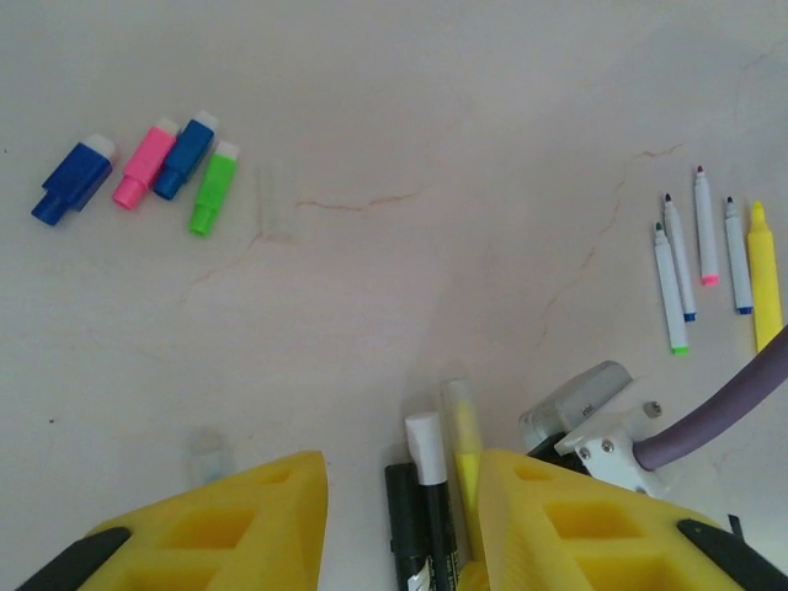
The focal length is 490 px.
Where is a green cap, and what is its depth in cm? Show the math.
Position in the image: (219, 171)
Edges: (199, 235), (229, 145)
Span in pixels = √((229 − 199)² + (235 − 145)²) = 95 px
Real span ≈ 4.2 cm
Distance from the camera = focal length × real span ÷ span in pixels = 490 × 4.2 ÷ 95 = 21.7 cm
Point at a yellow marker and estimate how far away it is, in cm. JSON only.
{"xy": [759, 239], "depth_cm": 35.3}
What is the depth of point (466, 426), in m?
0.24
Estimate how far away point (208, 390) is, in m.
0.20
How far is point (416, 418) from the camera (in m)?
0.23
